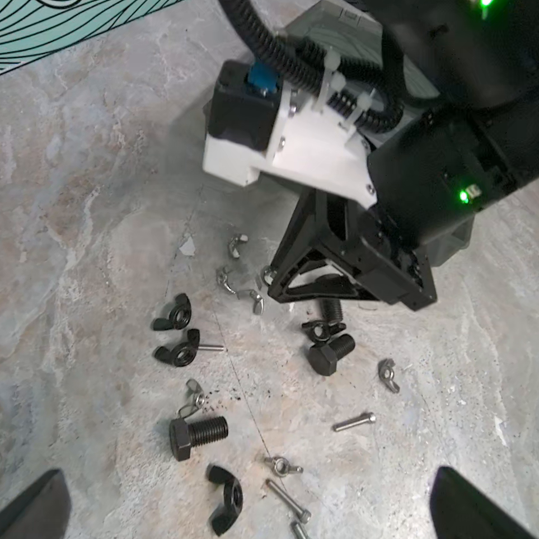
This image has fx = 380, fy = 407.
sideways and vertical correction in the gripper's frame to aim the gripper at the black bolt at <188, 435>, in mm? left: 44, then down: 134
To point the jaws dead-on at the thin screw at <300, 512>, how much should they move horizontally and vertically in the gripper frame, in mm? right: 35, then down: 180
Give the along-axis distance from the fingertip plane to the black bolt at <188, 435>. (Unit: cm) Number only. 12.6
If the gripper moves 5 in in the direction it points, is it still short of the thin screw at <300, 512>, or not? no
